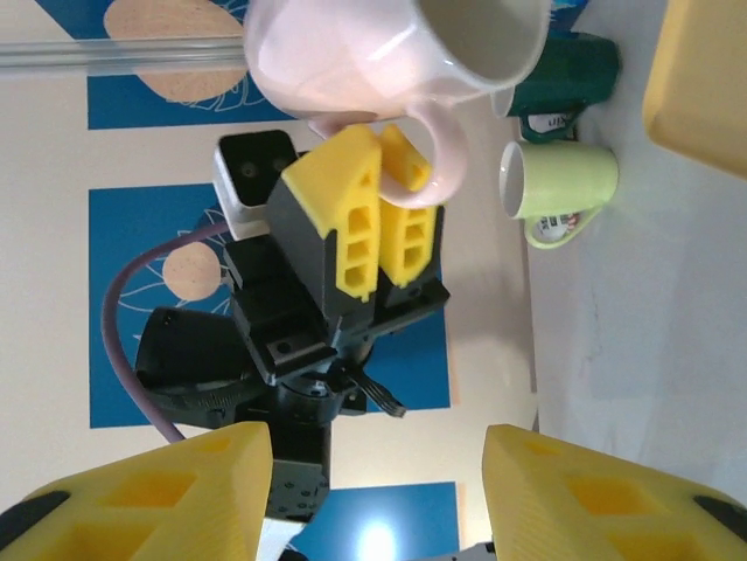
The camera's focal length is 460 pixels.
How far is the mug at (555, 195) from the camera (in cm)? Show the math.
True size ≈ 11.7 cm
Edges: (500, 195), (613, 195)
Size in pixels = 613 - 500 = 113 px
Distance = focal length × true size / size in pixels = 460 × 11.7 / 113 = 47.6 cm
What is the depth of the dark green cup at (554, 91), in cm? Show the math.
True size ≈ 11.9 cm
Edges: (521, 126), (605, 39)
Size in pixels = √((605 - 521)² + (126 - 39)²) = 121 px
Distance = focal length × true size / size in pixels = 460 × 11.9 / 121 = 45.2 cm
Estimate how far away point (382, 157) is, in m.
0.168
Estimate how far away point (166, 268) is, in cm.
79.4
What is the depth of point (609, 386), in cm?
51.0
